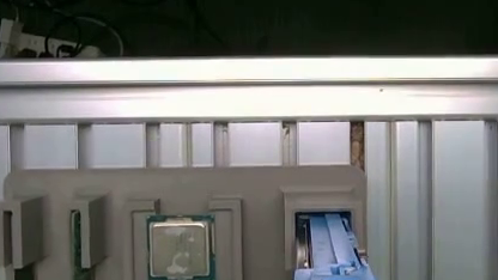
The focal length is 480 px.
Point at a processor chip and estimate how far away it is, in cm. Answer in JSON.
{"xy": [181, 256], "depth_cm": 25.6}
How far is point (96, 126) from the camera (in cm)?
27.5
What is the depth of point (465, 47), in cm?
112.3
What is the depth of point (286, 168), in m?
0.270
